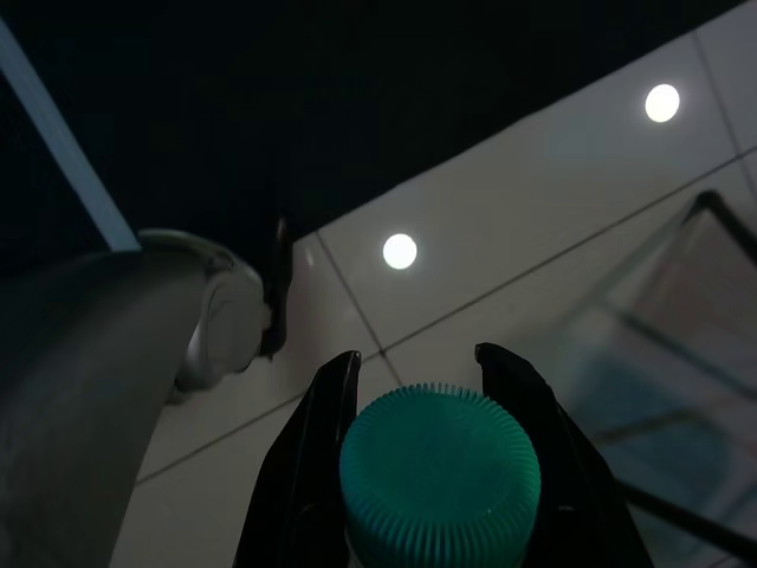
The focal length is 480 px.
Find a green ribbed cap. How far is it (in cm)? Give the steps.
Pixel: (440, 466)
Edges: (341, 476), (539, 476)
Span in pixels = 539 - 341 = 198 px
Real span ≈ 2.9 cm
Depth = focal length × real span / span in pixels = 480 × 2.9 / 198 = 7.0 cm
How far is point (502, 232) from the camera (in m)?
0.710
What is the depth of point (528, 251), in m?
0.719
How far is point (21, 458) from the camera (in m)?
0.153
